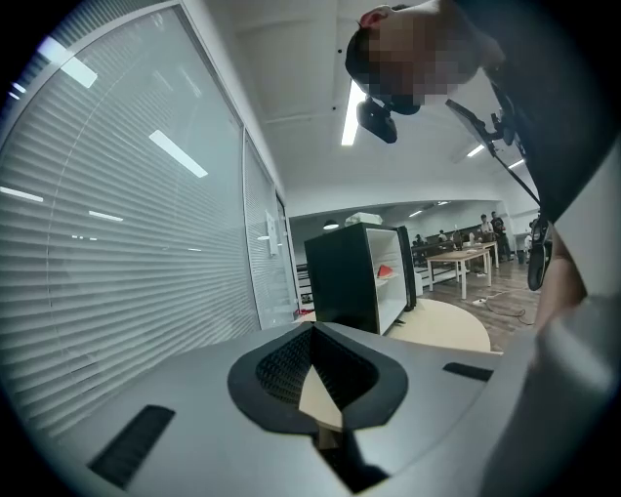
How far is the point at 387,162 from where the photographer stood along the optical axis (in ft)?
10.270

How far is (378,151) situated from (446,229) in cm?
331.4

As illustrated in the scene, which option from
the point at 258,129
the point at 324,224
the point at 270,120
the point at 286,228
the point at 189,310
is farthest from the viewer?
the point at 324,224

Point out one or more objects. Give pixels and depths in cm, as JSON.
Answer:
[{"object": "black fridge", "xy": [354, 276], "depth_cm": 54.5}]

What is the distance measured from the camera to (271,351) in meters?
0.067

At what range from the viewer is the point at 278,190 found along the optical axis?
2439mm

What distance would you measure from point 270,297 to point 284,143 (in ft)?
9.392

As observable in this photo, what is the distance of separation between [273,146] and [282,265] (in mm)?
2269

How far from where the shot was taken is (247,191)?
1.110 meters

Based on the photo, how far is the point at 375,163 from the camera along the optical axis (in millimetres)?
3134

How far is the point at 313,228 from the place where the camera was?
369.4 cm

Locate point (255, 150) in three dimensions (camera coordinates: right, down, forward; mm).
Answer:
(-595, -1058, 1374)

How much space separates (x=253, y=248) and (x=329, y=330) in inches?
42.34

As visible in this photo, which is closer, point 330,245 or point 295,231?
point 330,245

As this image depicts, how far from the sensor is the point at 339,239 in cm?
58.9

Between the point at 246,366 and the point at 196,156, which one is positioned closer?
the point at 246,366

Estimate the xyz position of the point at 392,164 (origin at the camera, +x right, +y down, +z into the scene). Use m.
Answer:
(2.028, -2.100, 3.118)

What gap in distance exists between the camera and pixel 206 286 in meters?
0.519
